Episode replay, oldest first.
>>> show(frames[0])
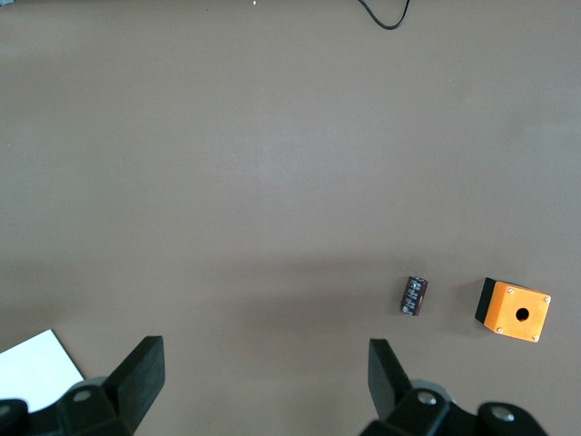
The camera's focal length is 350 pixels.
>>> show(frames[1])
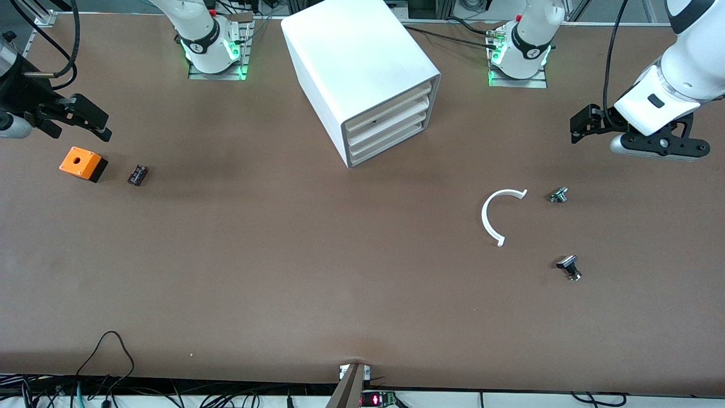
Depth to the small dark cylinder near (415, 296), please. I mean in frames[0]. 584 mm
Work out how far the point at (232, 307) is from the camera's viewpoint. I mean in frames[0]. 615 mm
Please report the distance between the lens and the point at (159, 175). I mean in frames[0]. 604 mm
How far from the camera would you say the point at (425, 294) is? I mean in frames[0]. 606 mm
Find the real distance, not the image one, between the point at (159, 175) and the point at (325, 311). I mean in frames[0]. 371 mm
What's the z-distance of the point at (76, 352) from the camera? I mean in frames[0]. 628 mm
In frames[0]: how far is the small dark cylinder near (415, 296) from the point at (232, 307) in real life 312 mm
